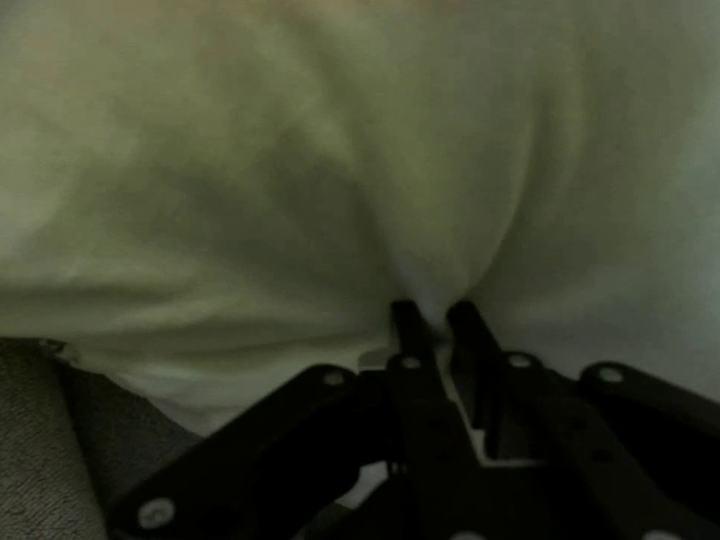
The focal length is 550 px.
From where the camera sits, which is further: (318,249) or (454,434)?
(318,249)

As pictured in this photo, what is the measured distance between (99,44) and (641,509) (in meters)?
0.15

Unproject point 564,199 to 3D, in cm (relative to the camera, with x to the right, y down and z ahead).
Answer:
(5.8, -2.0, 15.8)

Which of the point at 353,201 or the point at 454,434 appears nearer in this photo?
the point at 454,434

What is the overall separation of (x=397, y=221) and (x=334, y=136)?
0.03m

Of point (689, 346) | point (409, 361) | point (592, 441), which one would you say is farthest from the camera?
point (689, 346)

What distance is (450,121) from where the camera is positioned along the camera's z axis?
0.15 m

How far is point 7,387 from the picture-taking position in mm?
181

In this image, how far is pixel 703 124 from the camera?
15.5cm

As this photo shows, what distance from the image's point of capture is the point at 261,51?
0.14 meters

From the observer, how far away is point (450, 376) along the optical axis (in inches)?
6.27

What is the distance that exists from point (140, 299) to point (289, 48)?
78 millimetres

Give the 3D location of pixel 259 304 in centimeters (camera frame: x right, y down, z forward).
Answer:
(-2.9, 1.0, 15.5)

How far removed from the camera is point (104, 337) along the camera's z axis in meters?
0.15

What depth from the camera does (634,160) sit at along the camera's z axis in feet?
0.51

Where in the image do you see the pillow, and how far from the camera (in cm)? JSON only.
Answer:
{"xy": [213, 187], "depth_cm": 14.5}

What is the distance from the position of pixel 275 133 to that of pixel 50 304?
7.7 cm

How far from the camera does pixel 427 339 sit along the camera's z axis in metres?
0.15
